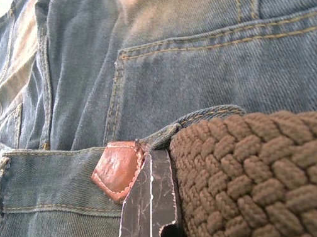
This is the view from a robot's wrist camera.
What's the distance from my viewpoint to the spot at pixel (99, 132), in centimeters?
roughly 17.1 centimeters

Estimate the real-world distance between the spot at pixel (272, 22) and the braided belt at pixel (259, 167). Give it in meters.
roughly 0.076 meters

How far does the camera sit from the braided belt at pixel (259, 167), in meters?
roughly 0.060 meters

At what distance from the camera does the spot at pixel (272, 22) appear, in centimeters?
roughly 10.7 centimeters

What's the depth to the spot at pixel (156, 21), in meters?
roughly 0.154 meters

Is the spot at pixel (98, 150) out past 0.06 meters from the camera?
yes

